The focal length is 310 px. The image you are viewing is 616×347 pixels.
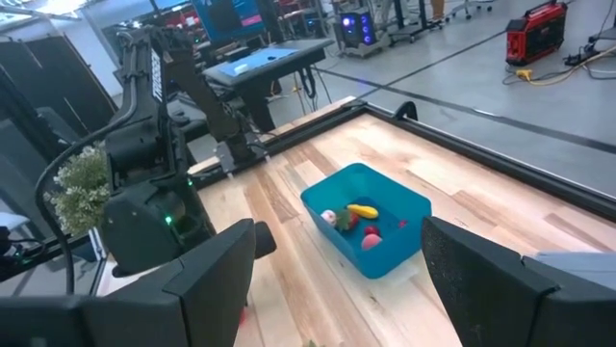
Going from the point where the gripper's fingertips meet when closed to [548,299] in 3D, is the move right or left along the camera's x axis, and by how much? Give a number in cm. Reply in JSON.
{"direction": "right", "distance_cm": 3.4}

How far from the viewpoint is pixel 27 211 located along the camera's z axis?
62.38 inches

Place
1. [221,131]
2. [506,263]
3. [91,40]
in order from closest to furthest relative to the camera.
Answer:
[506,263] < [221,131] < [91,40]

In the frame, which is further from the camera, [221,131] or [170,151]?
[221,131]

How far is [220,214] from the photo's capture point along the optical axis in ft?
2.229

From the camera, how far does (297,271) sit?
474 millimetres

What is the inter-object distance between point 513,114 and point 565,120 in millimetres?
323

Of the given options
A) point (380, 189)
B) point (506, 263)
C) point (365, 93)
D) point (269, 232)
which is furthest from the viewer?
point (365, 93)

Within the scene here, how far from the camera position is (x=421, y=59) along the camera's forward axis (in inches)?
156.72

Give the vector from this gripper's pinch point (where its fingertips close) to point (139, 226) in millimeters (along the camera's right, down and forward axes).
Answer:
(-166, 27, 174)

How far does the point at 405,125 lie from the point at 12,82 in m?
0.817

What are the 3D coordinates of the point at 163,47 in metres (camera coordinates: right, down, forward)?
(-0.210, -0.184, 0.446)

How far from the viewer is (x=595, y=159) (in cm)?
170.9

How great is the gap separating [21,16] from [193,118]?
14.498 feet

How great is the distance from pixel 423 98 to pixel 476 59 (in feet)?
3.324

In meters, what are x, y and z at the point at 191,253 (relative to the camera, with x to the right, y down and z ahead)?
(-0.029, 0.019, 0.077)

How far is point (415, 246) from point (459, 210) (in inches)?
4.33

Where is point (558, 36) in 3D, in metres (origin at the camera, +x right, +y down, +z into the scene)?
(2.368, -1.321, 2.923)

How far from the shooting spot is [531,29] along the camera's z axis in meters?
2.781

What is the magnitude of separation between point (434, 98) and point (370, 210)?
2806 mm

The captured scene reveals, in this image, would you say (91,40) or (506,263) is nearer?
(506,263)

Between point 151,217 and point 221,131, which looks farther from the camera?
point 221,131

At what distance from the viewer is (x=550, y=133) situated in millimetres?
2019

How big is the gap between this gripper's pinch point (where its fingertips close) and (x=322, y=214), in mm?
421

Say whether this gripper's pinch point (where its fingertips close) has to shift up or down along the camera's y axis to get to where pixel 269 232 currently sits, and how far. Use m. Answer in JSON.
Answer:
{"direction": "down", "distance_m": 0.058}

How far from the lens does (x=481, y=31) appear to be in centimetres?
418.0

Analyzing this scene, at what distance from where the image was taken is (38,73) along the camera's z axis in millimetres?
3791
